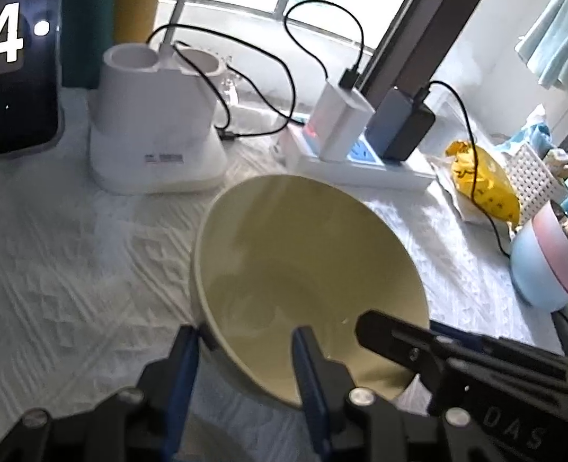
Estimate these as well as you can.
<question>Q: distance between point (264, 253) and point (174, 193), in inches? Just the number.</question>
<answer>3.1</answer>
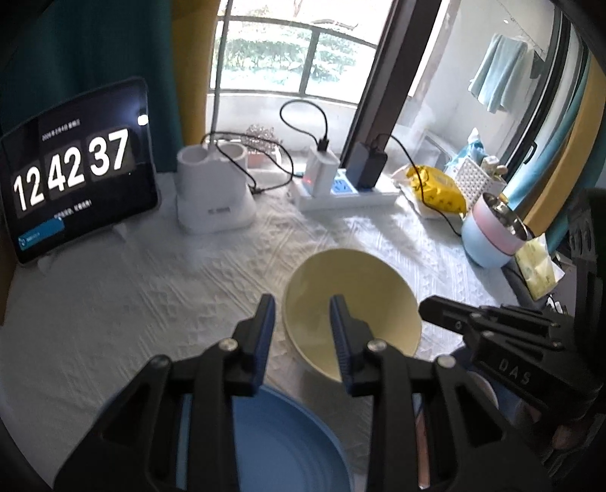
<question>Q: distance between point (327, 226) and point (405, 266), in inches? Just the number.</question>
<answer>4.8</answer>
